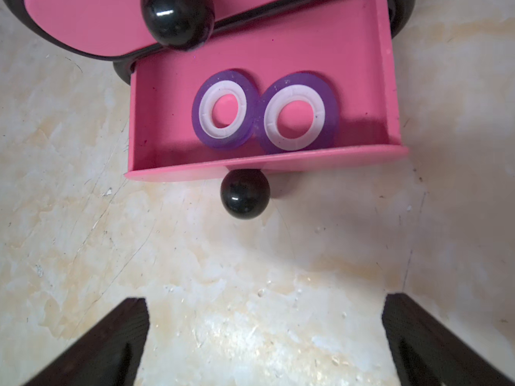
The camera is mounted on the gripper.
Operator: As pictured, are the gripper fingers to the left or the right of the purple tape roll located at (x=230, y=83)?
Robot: right
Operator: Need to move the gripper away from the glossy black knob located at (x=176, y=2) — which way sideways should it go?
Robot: right
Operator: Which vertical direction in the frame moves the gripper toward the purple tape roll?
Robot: up
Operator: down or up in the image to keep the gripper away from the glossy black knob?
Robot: down
